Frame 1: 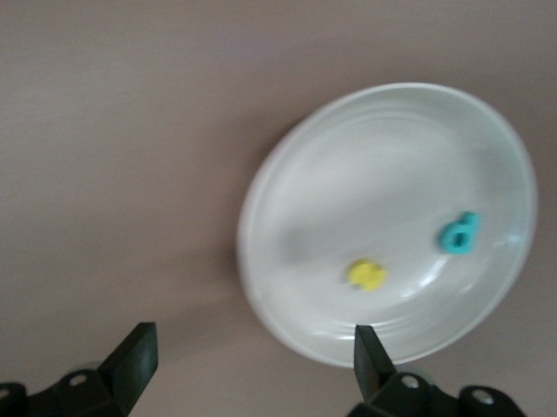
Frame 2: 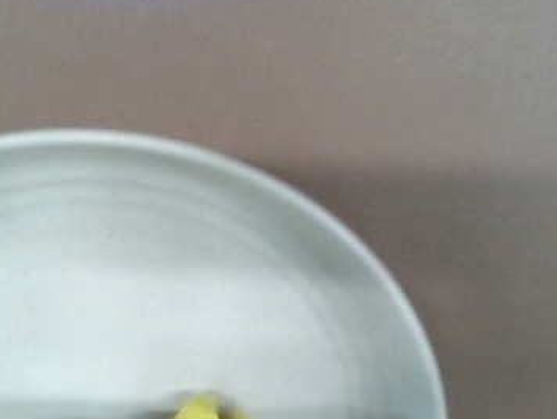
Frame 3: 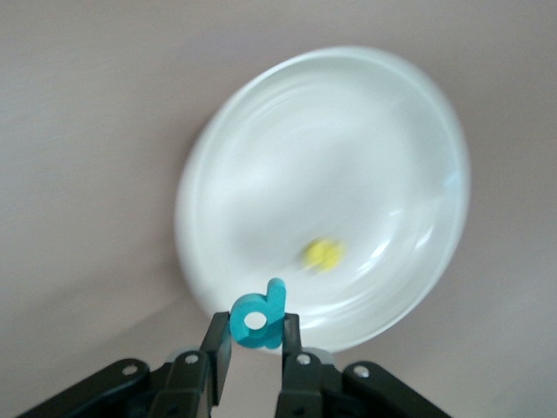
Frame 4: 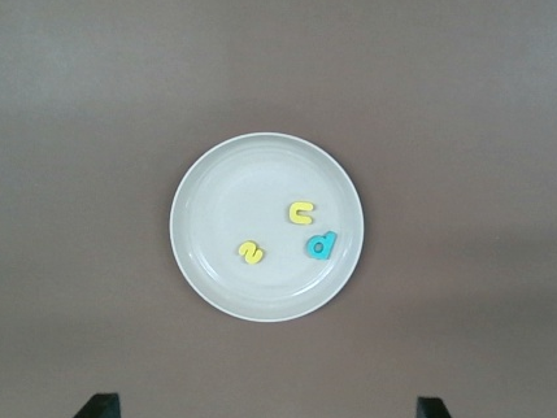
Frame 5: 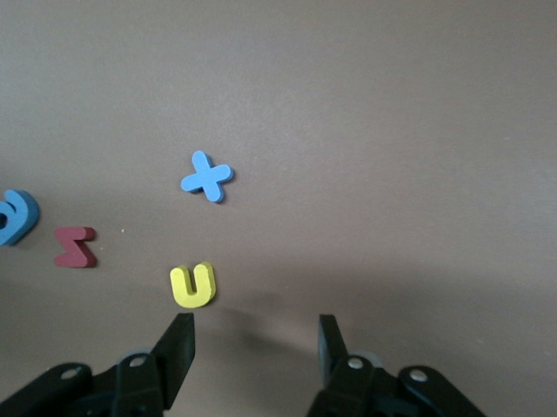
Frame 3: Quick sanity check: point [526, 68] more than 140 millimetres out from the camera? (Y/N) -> Y
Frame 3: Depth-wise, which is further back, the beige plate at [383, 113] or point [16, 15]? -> Looks like the beige plate at [383, 113].
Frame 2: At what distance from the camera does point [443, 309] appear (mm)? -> That's 191 millimetres.
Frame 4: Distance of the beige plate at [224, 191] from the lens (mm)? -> 532 millimetres.
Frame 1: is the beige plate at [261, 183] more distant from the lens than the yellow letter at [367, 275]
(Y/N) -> N
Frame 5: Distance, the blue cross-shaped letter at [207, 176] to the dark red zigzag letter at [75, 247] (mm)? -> 92 millimetres
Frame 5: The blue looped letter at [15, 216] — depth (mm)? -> Around 205 millimetres.
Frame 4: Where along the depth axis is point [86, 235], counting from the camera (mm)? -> Close to 552 millimetres.
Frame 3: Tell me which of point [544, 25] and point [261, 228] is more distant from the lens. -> Point [544, 25] lies farther out.
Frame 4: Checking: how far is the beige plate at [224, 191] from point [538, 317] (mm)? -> Roughly 373 millimetres.
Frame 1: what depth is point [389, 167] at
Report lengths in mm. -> Point [389, 167] sits about 227 millimetres away.
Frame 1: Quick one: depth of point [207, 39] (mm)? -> The depth is 195 millimetres.
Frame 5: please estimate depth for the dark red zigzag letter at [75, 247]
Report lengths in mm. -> The depth is 200 millimetres.
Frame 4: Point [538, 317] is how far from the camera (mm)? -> 541 millimetres.
